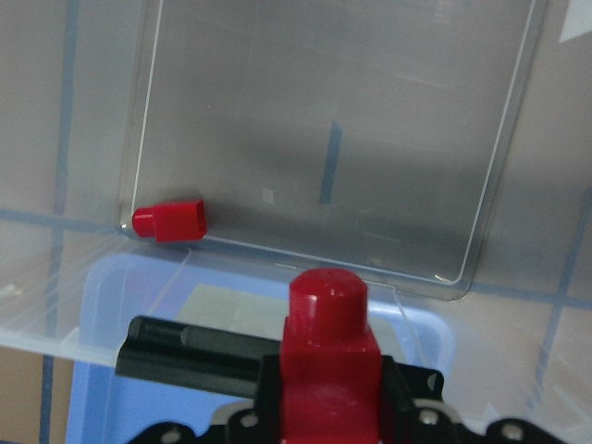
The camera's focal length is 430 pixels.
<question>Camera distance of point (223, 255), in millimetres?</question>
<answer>386 millimetres</answer>
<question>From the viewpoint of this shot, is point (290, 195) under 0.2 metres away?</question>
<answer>no</answer>
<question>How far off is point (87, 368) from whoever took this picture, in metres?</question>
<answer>0.388 metres</answer>
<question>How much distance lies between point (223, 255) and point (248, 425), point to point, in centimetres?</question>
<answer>28.3 centimetres</answer>
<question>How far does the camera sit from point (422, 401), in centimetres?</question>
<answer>13.4 centimetres</answer>
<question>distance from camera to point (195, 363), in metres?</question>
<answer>0.223 metres</answer>
